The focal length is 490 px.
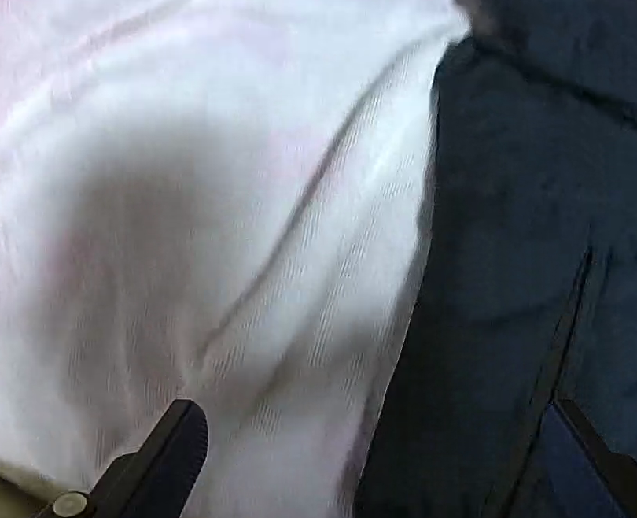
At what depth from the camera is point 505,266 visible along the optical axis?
0.186 metres

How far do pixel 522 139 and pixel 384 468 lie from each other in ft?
0.541

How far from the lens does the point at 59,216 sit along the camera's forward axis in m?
0.214

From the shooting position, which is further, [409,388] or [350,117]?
[350,117]

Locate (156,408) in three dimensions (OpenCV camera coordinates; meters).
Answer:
(-0.067, 0.060, 0.183)

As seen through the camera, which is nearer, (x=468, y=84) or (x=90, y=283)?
(x=90, y=283)

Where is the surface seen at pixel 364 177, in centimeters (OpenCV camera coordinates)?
(2.1, -3.8, 22.0)

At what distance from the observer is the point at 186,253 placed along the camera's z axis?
0.207m

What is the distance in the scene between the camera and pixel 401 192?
0.710 ft

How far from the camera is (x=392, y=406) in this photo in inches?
6.57

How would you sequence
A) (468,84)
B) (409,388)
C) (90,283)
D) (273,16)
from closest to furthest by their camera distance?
(409,388)
(90,283)
(468,84)
(273,16)

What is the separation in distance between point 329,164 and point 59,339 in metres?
0.149

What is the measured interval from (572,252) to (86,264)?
8.62 inches

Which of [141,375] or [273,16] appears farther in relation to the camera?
[273,16]

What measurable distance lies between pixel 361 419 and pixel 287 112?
15.3cm

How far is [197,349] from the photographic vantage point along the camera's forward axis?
7.53 inches

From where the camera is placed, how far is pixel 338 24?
27.5 centimetres

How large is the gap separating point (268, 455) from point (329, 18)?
250 millimetres

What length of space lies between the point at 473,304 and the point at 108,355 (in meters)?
0.153

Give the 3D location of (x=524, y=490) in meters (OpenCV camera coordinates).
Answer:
(0.074, 0.085, 0.151)

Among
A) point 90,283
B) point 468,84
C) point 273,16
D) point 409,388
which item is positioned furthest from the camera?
point 273,16

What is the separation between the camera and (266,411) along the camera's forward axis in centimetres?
18.2

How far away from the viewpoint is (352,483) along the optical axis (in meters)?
0.174
